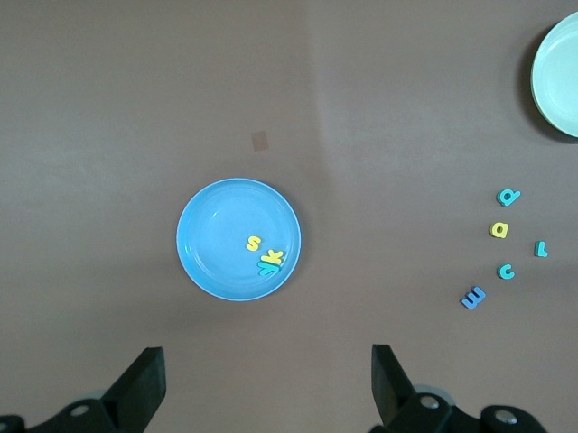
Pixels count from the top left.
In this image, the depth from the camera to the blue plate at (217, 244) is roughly 22.6 in.
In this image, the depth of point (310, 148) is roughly 22.3 in.
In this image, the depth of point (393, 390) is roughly 4.6 in.
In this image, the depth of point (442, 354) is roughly 23.4 in.
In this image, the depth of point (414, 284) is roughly 23.0 in.
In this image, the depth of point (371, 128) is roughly 22.1 in.
